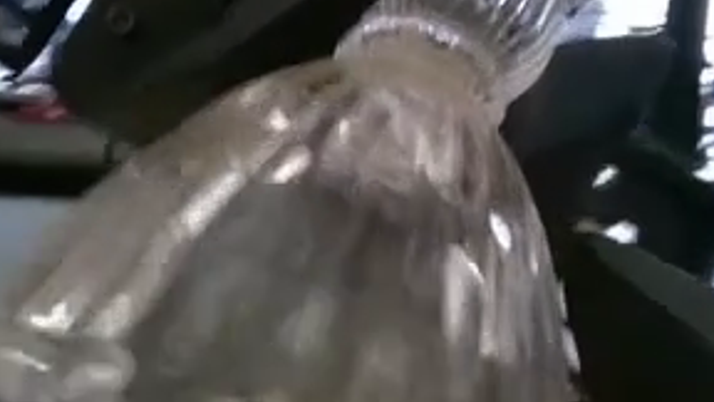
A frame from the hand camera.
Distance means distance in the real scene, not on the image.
Going straight from point [586, 264] to point [115, 107] covers three inches.
Along the camera's viewing axis, point [655, 338] is three inches out.
In camera coordinates, point [680, 398] has a depth of three inches.
Between point [635, 390] and point [102, 58], the one more in the foreground is point [635, 390].
